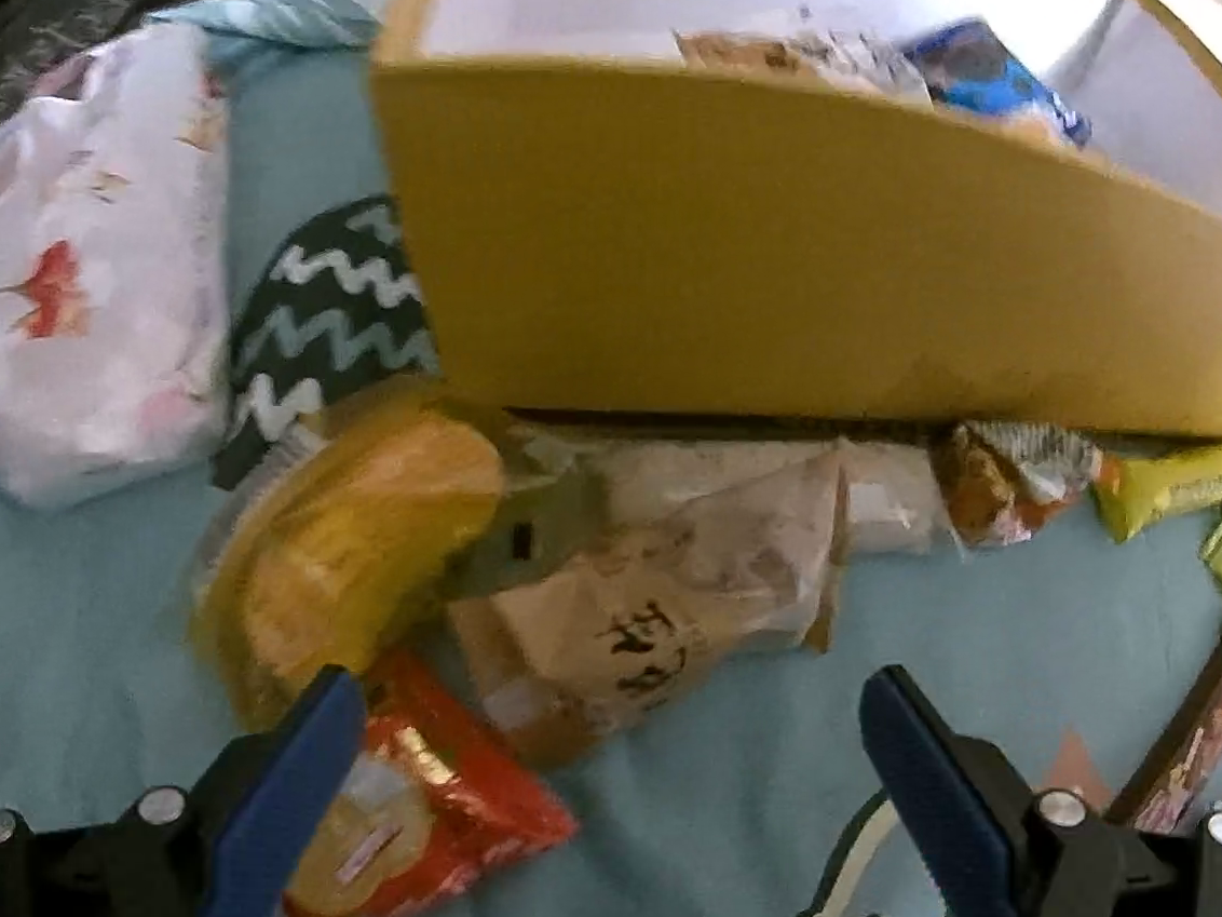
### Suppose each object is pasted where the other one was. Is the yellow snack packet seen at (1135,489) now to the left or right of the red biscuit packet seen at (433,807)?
Left.

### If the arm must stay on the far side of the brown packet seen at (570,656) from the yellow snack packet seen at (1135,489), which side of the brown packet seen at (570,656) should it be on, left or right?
Left.

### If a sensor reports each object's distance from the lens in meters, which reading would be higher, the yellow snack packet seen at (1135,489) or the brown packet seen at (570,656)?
The yellow snack packet.

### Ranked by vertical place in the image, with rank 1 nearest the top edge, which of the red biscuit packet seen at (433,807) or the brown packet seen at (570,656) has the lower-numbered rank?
The brown packet.

